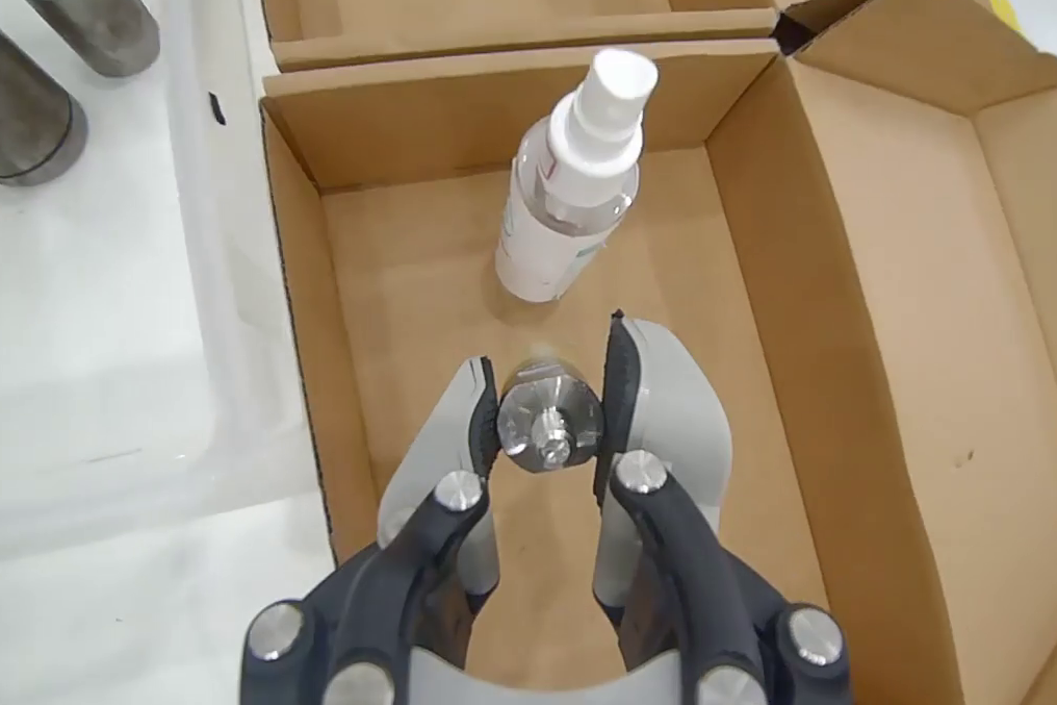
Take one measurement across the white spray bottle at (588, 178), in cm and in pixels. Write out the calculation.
True size: about 4.0 cm
Edge pixels: (511, 163), (638, 188)
Size in pixels = sqrt((638 - 511)^2 + (188 - 163)^2) = 129 px
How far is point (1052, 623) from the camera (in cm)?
23.7
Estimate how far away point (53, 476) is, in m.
0.194
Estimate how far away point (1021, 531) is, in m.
0.235
